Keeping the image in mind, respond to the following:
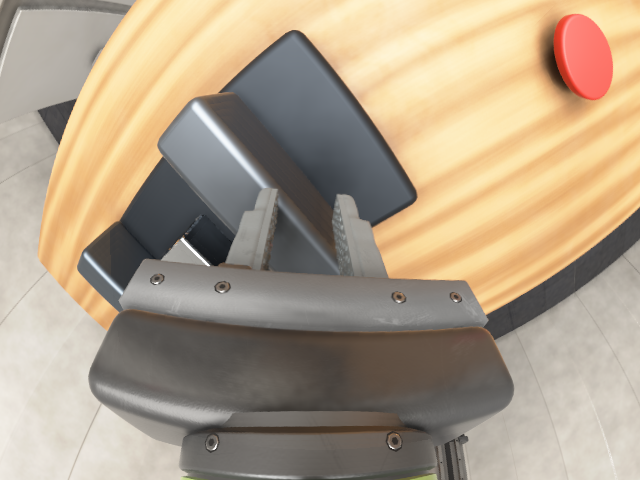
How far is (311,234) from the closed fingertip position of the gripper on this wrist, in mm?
21

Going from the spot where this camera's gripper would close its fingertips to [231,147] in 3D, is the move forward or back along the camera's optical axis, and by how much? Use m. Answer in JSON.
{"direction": "back", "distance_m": 0.018}

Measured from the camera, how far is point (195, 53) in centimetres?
18.2

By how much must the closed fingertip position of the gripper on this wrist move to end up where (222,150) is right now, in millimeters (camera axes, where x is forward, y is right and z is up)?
(-18, -49, 32)

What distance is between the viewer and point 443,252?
0.908ft

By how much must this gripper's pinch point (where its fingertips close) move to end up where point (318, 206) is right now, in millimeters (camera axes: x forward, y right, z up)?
(39, 7, 4)

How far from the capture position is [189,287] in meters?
0.067

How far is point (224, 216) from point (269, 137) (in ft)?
0.229

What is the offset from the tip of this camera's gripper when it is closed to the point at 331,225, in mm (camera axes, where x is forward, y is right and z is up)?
(42, 17, -10)

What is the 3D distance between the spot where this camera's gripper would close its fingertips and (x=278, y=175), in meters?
0.028

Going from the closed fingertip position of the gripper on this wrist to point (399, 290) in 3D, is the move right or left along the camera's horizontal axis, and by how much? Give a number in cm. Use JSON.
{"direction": "right", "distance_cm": 3.3}

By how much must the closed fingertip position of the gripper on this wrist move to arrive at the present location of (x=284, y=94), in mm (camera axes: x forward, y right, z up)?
(22, -19, 91)

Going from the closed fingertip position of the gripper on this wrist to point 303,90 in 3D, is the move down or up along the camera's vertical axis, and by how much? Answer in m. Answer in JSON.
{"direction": "up", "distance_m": 0.093}

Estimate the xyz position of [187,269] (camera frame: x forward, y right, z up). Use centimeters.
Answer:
(7.3, -4.0, -0.9)

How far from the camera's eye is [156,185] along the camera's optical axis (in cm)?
23.4

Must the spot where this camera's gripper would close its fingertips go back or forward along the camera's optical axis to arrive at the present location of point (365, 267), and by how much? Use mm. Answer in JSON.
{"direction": "back", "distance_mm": 59}

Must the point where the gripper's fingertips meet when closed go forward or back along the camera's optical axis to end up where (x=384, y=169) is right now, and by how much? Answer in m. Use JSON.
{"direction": "forward", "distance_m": 0.049}

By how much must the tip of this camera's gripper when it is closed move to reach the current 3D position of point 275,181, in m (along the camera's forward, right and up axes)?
(-0.002, -0.019, 0.015)

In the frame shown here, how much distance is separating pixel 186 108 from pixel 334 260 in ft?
0.454

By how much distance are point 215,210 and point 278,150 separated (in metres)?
0.065
